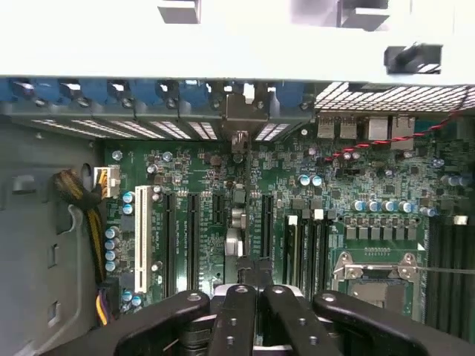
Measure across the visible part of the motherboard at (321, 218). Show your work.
Real span ≈ 28.8 cm
Endpoints: (106, 213), (463, 222)
Apparent span = √((463 − 106)² + (222 − 213)²) = 357 px
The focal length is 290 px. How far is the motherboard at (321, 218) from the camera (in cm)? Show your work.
Distance from the camera = focal length × real span / apparent span = 290 × 28.8 / 357 = 23.4 cm
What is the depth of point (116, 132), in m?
0.197
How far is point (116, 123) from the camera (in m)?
0.158
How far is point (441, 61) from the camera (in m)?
0.095
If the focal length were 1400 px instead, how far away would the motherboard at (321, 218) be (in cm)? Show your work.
Distance from the camera = focal length × real span / apparent span = 1400 × 28.8 / 357 = 112.9 cm
